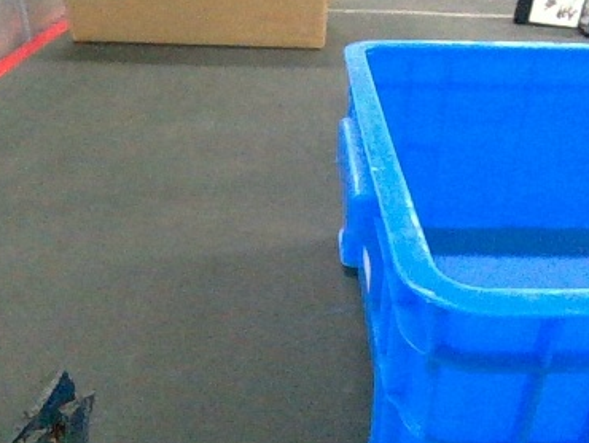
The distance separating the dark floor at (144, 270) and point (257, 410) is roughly 7 inches.
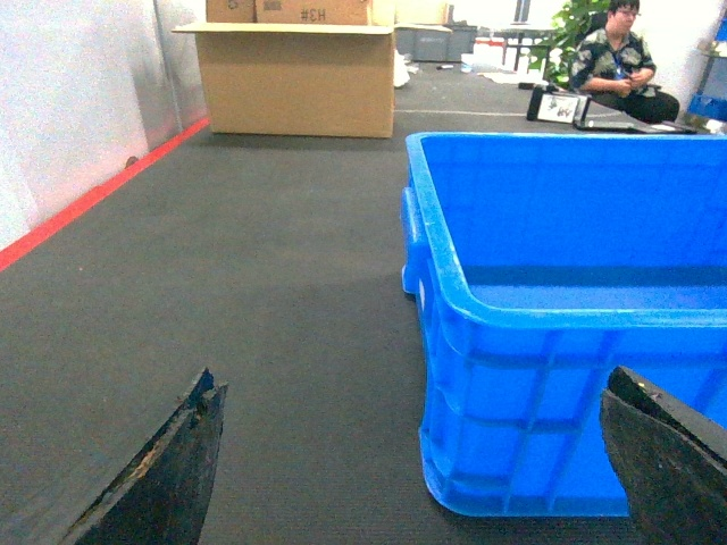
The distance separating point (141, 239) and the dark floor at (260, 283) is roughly 9 inches.
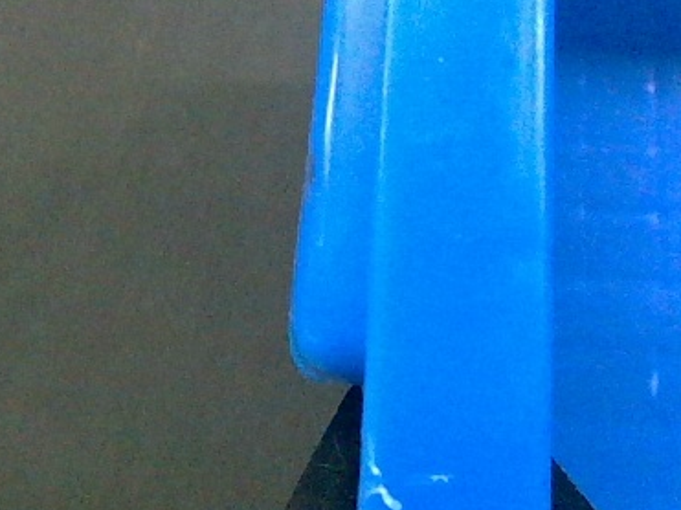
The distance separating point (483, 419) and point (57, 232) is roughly 13 inches.
